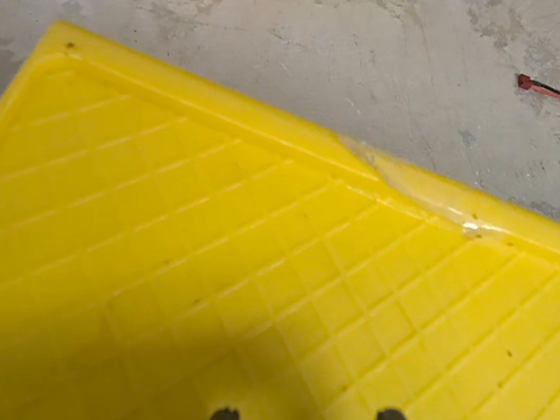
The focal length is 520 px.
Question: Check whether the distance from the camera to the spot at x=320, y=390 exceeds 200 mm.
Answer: No

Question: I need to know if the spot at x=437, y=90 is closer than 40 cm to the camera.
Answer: No

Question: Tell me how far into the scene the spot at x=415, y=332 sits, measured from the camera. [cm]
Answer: 12 cm

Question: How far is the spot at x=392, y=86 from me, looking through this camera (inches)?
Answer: 19 in

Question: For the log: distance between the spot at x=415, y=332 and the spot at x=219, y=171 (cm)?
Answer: 6 cm

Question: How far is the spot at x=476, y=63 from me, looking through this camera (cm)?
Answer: 52 cm

